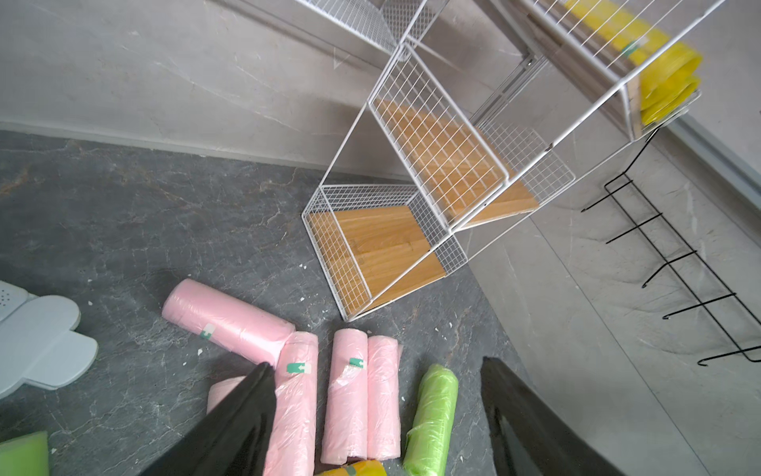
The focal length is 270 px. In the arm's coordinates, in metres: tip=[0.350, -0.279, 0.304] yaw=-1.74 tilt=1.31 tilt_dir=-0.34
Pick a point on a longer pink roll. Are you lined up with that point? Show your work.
Longer pink roll: at (384, 425)
Spot straight below the gripper: (225, 464)
Error right in the picture ≈ 0.161 m
Error up in the picture ≈ 0.040 m
Picture right, in the arm's axes = (cos(yaw), sin(yaw)) = (cos(-1.74), sin(-1.74)) = (-0.168, -0.986)
Picture up, in the arm's axes = (-sin(yaw), cos(yaw)) = (0.986, -0.168)
Move = error right * picture right + error up * picture up = 0.161 * (-0.168, -0.986) + 0.040 * (0.986, -0.168) = (0.012, -0.165) m
Goal = tip + move = (0.350, -0.279) + (0.012, -0.165) = (0.362, -0.444) m
Length of the move = sqrt(0.012^2 + (-0.165)^2) = 0.165 m
Lined up (within 0.02 m)? 0.165 >= 0.02, so no
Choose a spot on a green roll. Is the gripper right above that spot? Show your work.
Green roll: at (429, 435)
Spot straight below the gripper: (225, 464)
Error right in the picture ≈ 0.231 m
Error up in the picture ≈ 0.036 m
Picture right, in the arm's axes = (cos(yaw), sin(yaw)) = (cos(-1.74), sin(-1.74)) = (-0.168, -0.986)
Picture up, in the arm's axes = (-sin(yaw), cos(yaw)) = (0.986, -0.168)
Move = error right * picture right + error up * picture up = 0.231 * (-0.168, -0.986) + 0.036 * (0.986, -0.168) = (-0.003, -0.234) m
Goal = tip + move = (0.350, -0.279) + (-0.003, -0.234) = (0.347, -0.513) m
Length of the move = sqrt((-0.003)^2 + (-0.234)^2) = 0.234 m
Lined up (within 0.02 m)? 0.234 >= 0.02, so no
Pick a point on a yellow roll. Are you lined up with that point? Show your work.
Yellow roll: at (670, 81)
Spot straight below the gripper: (225, 464)
Error right in the picture ≈ 0.230 m
Error up in the picture ≈ 0.244 m
Picture right, in the arm's axes = (cos(yaw), sin(yaw)) = (cos(-1.74), sin(-1.74)) = (-0.168, -0.986)
Picture up, in the arm's axes = (-sin(yaw), cos(yaw)) = (0.986, -0.168)
Move = error right * picture right + error up * picture up = 0.230 * (-0.168, -0.986) + 0.244 * (0.986, -0.168) = (0.202, -0.268) m
Goal = tip + move = (0.350, -0.279) + (0.202, -0.268) = (0.552, -0.547) m
Length of the move = sqrt(0.202^2 + (-0.268)^2) = 0.336 m
Lined up (within 0.02 m)? 0.336 >= 0.02, so no
